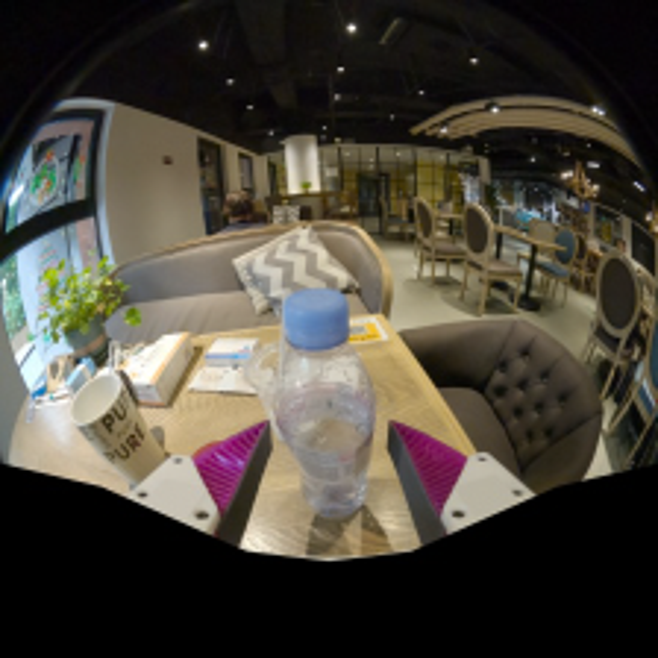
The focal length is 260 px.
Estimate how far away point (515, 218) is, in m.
4.717
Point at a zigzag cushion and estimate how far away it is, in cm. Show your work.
Position in the image: (289, 262)
Endpoints: (248, 279), (331, 258)
Size in the image = sqrt((331 - 248)^2 + (279 - 258)^2) = 86 px
Actual size: about 41.5 cm
Distance from the camera = focal length * actual size / size in the image = 260 * 41.5 / 86 = 125.5 cm
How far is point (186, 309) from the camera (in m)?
1.218
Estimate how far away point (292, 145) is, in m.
4.062
